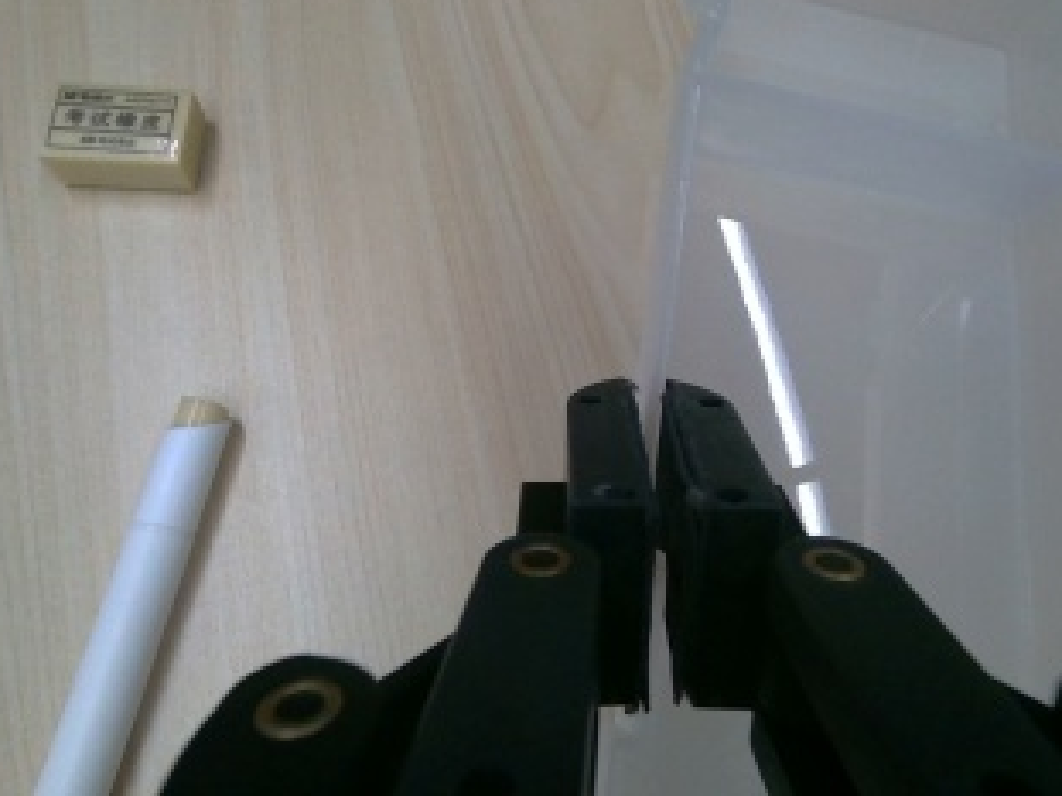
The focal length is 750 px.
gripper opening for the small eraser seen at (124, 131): 0.9 in
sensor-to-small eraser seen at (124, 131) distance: 7.0 in
